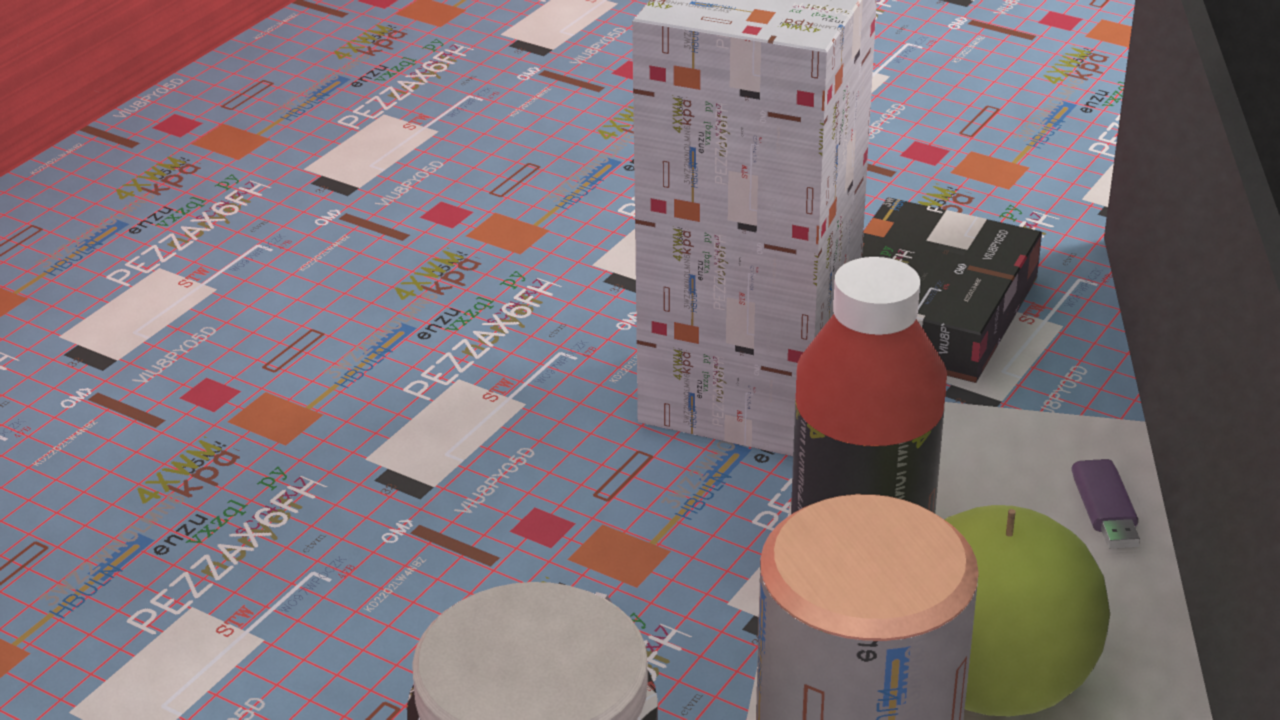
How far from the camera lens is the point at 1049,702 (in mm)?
753

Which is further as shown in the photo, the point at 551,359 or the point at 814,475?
the point at 551,359

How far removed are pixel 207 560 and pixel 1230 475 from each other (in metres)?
0.39

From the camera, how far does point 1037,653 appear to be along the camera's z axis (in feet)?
2.41

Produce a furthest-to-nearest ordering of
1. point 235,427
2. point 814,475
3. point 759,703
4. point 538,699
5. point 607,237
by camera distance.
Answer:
point 607,237 → point 235,427 → point 814,475 → point 759,703 → point 538,699

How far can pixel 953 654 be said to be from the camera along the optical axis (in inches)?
25.81

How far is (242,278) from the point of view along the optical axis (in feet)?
3.34

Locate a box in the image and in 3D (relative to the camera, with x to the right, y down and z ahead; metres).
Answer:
(743,202), at (0.040, -0.061, 0.839)

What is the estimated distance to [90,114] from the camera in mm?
1138

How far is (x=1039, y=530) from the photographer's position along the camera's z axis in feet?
2.48

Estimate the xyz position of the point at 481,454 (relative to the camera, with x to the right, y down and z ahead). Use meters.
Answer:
(-0.066, 0.039, 0.906)

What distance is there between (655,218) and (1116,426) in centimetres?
21.8

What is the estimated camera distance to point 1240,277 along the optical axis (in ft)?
2.45

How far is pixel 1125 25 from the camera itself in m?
1.22

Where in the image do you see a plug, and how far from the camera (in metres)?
(1107, 502), 0.862 metres

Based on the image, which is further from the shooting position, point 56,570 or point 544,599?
point 56,570

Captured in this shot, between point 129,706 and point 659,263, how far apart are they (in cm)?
26.5

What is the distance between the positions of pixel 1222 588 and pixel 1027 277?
25.6 centimetres

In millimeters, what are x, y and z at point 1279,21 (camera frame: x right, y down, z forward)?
(280, -148, 958)
